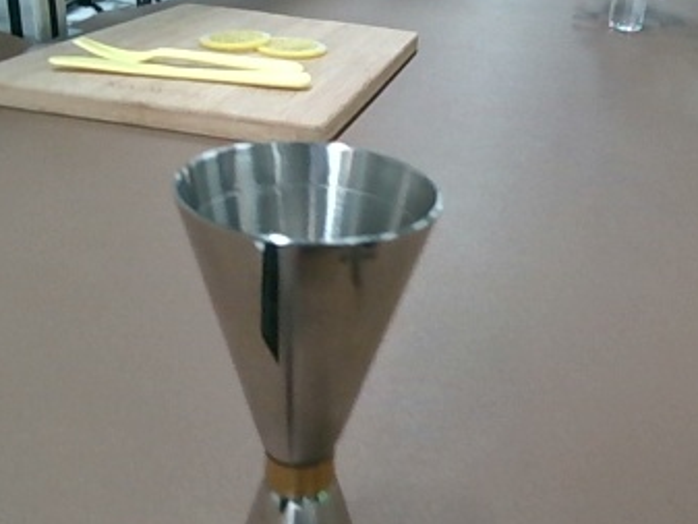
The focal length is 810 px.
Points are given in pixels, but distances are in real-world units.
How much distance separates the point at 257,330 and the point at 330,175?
3.9 centimetres

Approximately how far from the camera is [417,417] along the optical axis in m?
0.27

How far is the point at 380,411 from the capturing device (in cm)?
27.6

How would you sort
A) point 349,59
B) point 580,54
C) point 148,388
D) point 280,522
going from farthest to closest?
point 580,54 > point 349,59 > point 148,388 > point 280,522

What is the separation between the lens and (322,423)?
15.9 centimetres

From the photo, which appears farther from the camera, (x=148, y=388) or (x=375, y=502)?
(x=148, y=388)

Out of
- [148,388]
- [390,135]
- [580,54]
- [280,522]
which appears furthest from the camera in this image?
[580,54]

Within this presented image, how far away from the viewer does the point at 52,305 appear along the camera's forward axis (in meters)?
0.33

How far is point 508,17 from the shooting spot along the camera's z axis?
1.00 meters

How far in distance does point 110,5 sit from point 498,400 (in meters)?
0.74

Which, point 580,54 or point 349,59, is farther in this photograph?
point 580,54

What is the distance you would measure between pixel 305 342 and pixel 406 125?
440mm

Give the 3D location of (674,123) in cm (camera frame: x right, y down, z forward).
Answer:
(26.3, -11.3, 62.2)

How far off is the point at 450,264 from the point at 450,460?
0.458ft

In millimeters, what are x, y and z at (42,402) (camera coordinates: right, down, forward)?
(-98, 46, 274)

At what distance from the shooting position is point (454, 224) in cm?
41.8

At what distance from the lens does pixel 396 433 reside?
0.27 m

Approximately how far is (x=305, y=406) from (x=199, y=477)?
0.341ft

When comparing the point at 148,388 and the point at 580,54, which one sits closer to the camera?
the point at 148,388

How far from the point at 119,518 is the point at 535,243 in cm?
24.8

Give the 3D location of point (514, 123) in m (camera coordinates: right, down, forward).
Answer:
(0.124, -0.104, 0.589)

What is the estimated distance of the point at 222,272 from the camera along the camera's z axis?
0.449 feet

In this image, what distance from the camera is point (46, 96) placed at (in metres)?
0.53
